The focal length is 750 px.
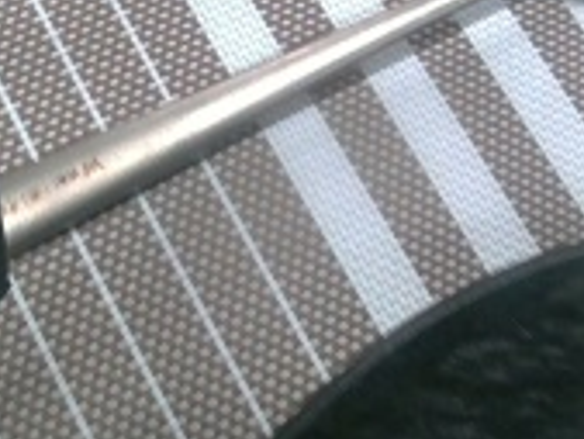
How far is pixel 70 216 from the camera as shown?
13.1 cm

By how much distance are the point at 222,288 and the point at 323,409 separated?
34mm

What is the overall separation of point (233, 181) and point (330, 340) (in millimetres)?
33

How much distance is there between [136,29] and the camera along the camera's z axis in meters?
0.141

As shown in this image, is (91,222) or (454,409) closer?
(454,409)

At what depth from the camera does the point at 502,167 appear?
0.140 m

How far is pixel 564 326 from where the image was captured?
113mm

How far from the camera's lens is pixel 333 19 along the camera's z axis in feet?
0.477

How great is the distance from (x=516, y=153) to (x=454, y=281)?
0.093 ft

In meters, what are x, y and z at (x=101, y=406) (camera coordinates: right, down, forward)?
(-0.031, 0.030, 0.124)

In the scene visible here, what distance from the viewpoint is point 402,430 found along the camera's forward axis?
107 millimetres

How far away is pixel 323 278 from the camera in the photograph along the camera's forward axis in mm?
132

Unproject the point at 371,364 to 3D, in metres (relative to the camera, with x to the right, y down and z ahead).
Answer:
(0.011, 0.020, 0.106)

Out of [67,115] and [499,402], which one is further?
[67,115]

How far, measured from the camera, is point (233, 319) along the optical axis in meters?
0.129

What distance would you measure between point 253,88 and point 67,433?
6.8 cm

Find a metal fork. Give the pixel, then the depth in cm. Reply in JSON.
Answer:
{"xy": [333, 57], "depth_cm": 14.2}
